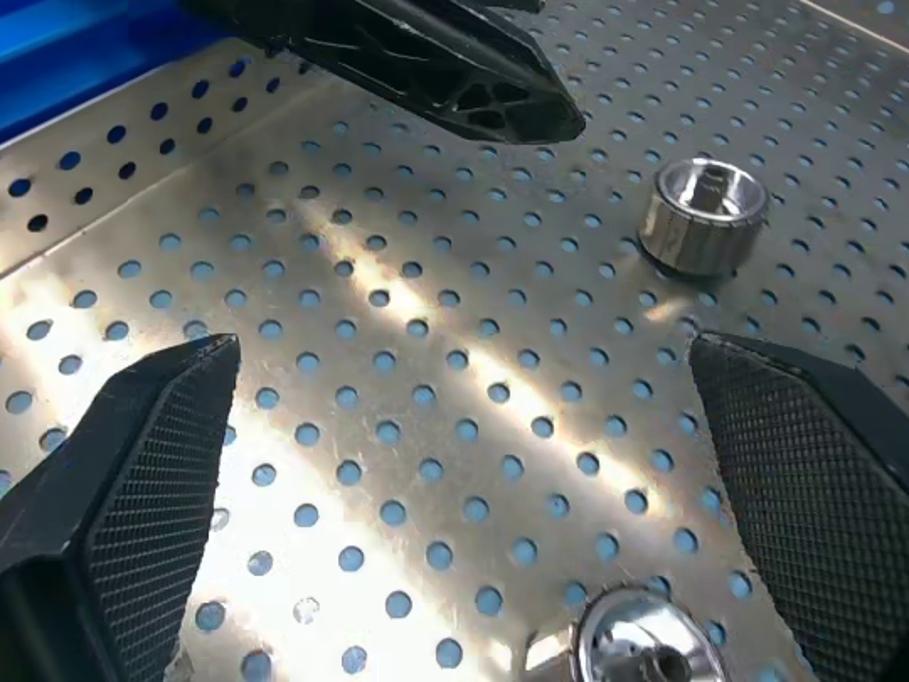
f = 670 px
[request] Judging by the image, how wide do you think the roller is? Reply in plain English.
[reply] Something like 3.5cm.
